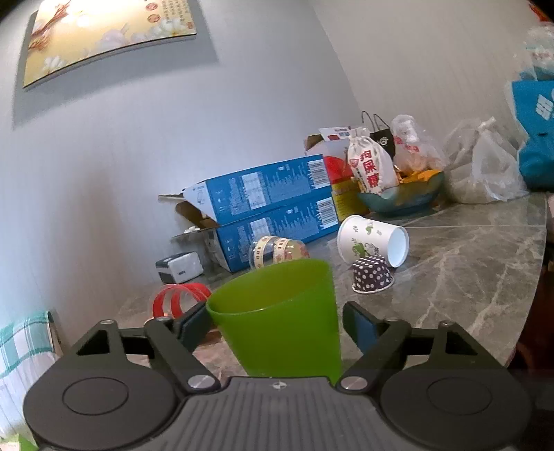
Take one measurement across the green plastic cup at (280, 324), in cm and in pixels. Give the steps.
Physical span ≈ 6.2 cm
Edges: (220, 331), (337, 319)
Apparent span = √((337 - 220)² + (331 - 319)²) = 118 px
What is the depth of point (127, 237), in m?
0.65
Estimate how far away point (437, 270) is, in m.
0.25
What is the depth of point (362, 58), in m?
0.88
